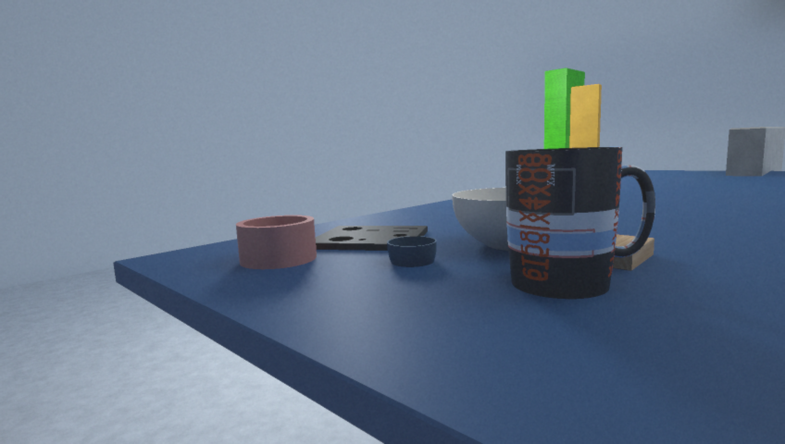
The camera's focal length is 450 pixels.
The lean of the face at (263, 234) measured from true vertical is 0°.
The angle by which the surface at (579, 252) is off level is 87°.
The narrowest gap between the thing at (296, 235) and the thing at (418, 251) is 93 millimetres.
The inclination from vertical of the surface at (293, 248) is 0°.
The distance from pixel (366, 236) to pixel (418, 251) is 156 millimetres.
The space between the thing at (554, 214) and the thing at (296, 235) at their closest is 233 millimetres.
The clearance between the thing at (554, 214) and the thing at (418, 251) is 94 millimetres.
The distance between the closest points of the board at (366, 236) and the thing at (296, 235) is 9 millimetres.
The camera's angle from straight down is 81°.
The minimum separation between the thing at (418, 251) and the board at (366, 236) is 25 millimetres.
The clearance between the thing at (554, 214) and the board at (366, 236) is 160 millimetres.
